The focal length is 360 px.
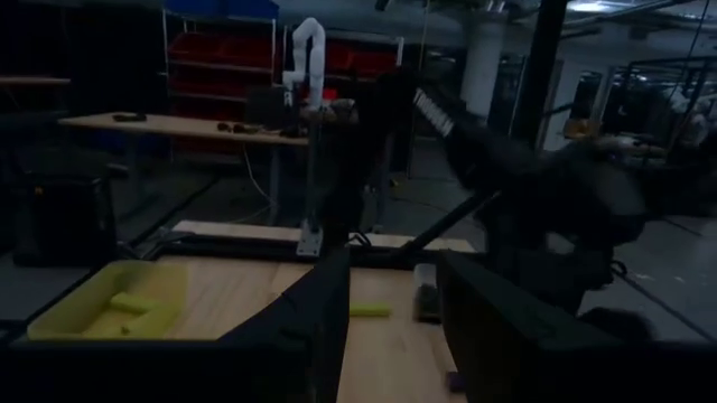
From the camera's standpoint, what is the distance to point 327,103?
103.26 inches

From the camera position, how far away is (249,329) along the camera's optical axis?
61mm

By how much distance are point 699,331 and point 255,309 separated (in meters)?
2.65

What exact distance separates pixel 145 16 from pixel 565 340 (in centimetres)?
427.2

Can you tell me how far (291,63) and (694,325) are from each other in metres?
3.10

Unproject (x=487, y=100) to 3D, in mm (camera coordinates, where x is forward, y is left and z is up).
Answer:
(4667, -1640, 1350)

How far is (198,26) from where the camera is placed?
3.42m

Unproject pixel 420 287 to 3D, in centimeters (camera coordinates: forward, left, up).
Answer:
(63.9, -10.5, -14.5)

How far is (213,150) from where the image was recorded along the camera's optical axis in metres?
3.47

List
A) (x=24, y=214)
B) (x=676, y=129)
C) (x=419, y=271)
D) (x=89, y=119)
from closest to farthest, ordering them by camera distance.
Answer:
(x=419, y=271)
(x=24, y=214)
(x=89, y=119)
(x=676, y=129)

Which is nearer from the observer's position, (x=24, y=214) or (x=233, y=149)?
(x=24, y=214)

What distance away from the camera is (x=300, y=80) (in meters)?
2.54

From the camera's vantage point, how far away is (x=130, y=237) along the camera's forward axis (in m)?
2.39

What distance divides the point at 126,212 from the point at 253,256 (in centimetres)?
252.3

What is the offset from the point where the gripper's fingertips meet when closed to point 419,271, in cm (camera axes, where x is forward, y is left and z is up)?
(56.3, -9.9, -10.5)

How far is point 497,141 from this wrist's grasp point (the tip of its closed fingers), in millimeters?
322

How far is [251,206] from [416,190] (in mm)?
1785

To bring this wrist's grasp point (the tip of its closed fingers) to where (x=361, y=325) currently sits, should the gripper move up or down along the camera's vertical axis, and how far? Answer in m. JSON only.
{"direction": "down", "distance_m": 0.183}

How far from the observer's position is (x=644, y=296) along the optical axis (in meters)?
2.41

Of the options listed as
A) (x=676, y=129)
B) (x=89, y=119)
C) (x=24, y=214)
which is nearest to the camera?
(x=24, y=214)

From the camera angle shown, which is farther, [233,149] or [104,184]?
[233,149]

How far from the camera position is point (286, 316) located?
66 mm

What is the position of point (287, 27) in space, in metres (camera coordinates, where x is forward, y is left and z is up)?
(3.453, 0.703, 1.698)

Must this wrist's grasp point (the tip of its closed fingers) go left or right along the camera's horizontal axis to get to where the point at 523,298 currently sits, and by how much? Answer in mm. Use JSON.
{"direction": "right", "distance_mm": 24}

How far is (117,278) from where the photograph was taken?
587 millimetres

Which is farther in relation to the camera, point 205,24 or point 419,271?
point 205,24

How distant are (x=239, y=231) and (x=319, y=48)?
1.92 m
